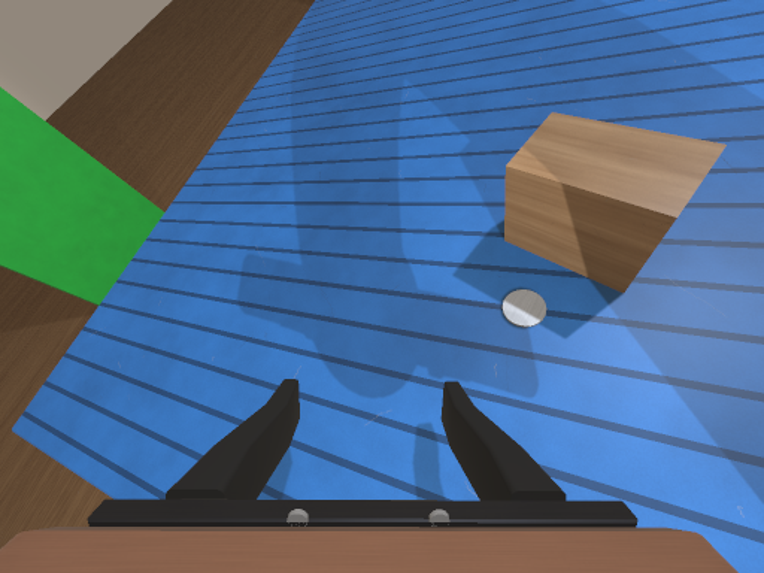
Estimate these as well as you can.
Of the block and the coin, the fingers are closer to the coin.
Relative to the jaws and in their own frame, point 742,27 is 26.4 cm right, 20.8 cm up and 13.4 cm forward.
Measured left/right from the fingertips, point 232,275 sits 11.9 cm left.
